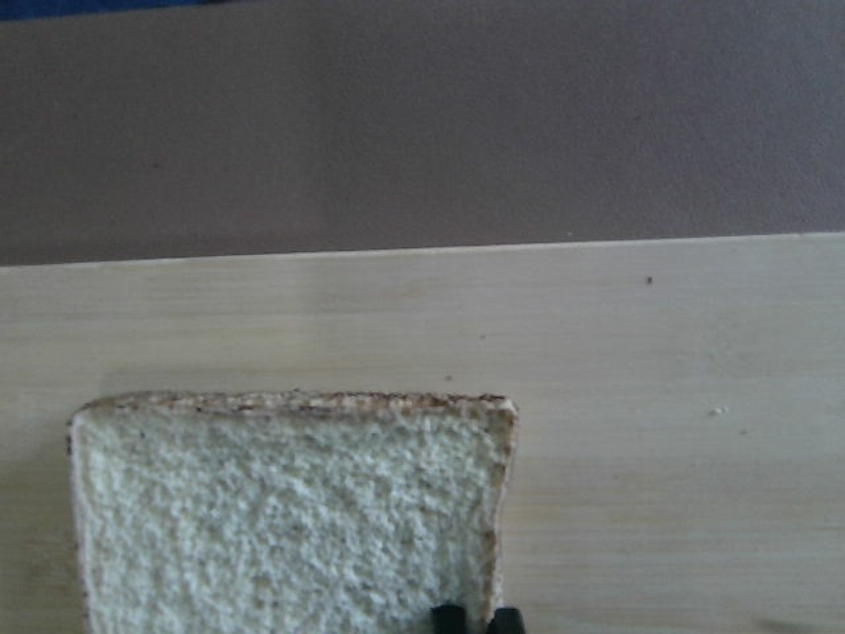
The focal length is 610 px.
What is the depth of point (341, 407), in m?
0.151
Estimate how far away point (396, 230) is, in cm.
17.3
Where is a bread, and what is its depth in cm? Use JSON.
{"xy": [277, 517], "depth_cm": 15.1}
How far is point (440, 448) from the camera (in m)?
0.148
